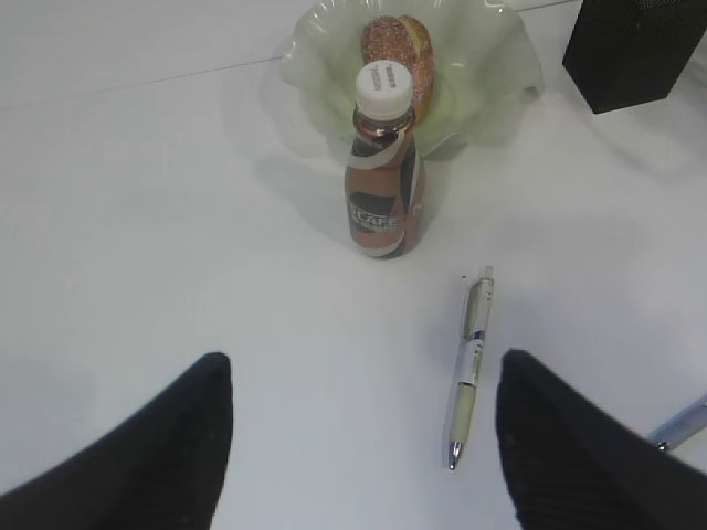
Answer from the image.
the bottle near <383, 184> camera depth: 34.6cm
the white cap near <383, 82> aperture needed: 3.0cm
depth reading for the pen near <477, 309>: 39.3cm
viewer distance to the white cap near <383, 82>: 29.8cm
